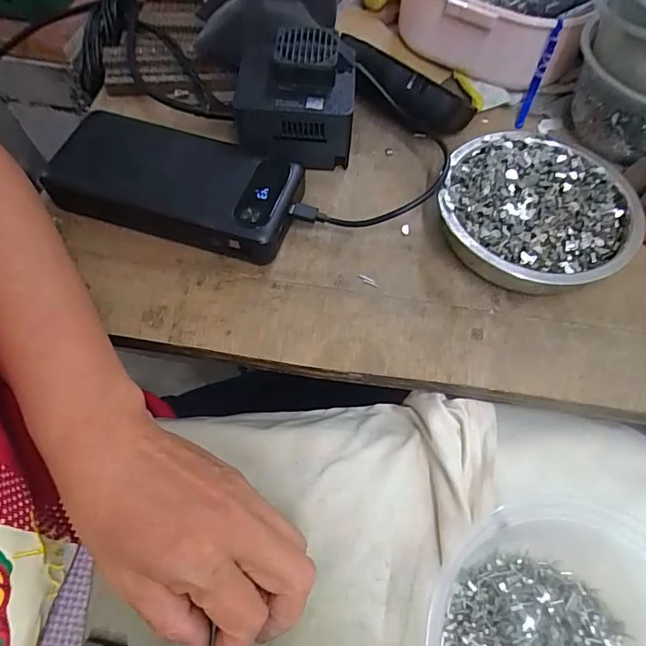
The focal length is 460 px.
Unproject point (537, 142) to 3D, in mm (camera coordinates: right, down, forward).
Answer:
(143, -120, 322)

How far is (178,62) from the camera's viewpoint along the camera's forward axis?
0.38 metres

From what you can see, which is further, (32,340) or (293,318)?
(293,318)

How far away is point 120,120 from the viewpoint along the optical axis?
33.2 centimetres

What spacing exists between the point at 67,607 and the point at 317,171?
0.30m

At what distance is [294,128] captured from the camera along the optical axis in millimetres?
311

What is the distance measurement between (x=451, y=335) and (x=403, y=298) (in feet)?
0.12

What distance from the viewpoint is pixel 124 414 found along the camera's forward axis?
21.6 centimetres

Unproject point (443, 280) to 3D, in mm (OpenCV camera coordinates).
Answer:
(76, -26, 295)

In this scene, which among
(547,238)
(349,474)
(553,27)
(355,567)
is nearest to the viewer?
(355,567)

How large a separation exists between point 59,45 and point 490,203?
439mm

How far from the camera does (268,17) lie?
0.34 meters

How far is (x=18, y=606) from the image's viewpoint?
191 millimetres

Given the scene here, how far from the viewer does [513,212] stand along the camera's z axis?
0.29 metres

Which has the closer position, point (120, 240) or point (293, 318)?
point (293, 318)

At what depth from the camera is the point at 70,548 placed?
224 mm

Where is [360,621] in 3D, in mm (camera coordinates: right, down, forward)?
(18, 150, 221)

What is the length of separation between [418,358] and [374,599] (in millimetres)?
131

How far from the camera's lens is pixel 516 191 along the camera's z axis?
0.984ft

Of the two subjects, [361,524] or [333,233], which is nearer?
[361,524]

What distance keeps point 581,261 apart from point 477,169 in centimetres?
8.7

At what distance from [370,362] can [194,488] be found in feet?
0.39

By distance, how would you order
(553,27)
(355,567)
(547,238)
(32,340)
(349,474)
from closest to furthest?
(32,340) < (355,567) < (349,474) < (547,238) < (553,27)
